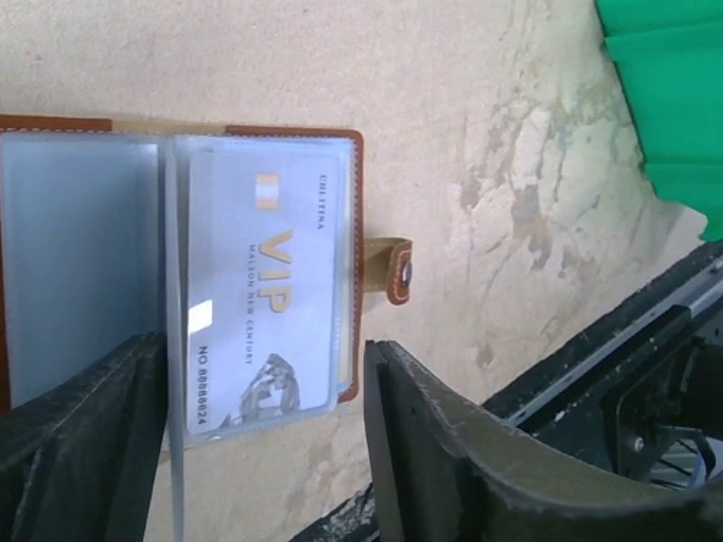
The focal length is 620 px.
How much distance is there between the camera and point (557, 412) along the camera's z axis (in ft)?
1.203

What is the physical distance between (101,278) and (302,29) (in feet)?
0.393

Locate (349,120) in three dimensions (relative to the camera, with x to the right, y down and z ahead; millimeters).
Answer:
(-5, -56, 232)

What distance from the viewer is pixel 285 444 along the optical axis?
0.234 metres

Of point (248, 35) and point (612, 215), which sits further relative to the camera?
point (612, 215)

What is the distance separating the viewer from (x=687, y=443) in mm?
458

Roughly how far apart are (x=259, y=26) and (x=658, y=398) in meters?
0.363

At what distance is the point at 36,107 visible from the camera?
156 millimetres

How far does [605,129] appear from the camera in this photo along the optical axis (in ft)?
1.197

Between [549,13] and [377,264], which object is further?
[549,13]

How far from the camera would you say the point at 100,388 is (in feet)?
0.331

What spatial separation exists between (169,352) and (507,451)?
0.099 metres

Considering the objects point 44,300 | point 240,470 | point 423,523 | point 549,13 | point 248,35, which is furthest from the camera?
point 549,13

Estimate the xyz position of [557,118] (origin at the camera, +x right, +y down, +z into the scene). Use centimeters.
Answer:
(10.0, -7.9, 32.9)

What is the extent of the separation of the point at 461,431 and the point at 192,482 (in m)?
0.147

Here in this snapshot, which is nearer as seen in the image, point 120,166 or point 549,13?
point 120,166

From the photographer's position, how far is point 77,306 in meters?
0.133

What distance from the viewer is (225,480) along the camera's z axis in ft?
0.714

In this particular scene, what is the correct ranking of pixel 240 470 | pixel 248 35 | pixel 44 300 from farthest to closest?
pixel 240 470 > pixel 248 35 > pixel 44 300

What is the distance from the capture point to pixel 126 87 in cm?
17.2

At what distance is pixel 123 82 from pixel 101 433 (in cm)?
11.1

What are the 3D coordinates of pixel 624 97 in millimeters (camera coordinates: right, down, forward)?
(151, -101, 374)

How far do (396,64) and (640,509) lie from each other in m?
0.224
